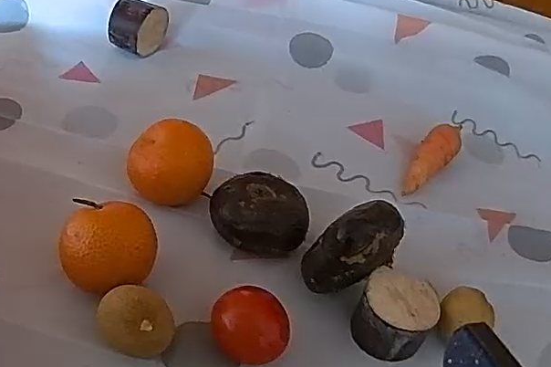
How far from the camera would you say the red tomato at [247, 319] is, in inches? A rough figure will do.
8 inches

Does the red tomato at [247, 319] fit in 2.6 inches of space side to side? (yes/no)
Yes

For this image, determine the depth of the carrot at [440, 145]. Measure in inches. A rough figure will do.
12 inches

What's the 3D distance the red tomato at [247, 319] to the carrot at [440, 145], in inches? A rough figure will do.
7 inches

